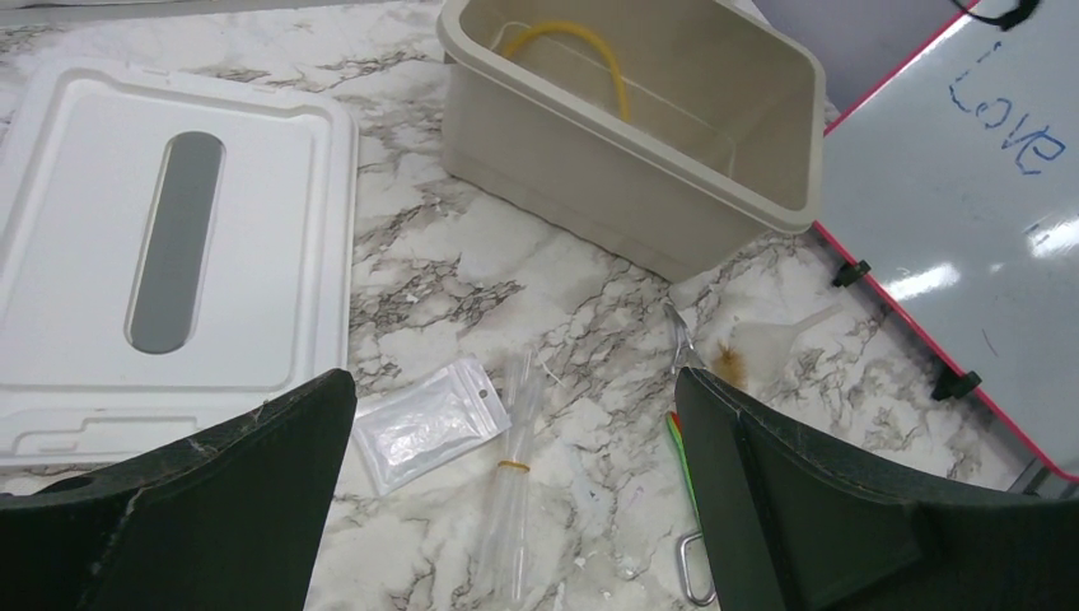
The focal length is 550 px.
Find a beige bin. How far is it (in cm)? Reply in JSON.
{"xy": [668, 185], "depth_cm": 37.5}
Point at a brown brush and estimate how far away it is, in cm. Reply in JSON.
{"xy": [728, 357], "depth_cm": 47.6}
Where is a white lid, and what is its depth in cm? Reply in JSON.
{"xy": [204, 280], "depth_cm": 35.5}
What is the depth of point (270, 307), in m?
0.362
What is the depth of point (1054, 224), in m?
0.516
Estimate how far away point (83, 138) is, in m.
0.369
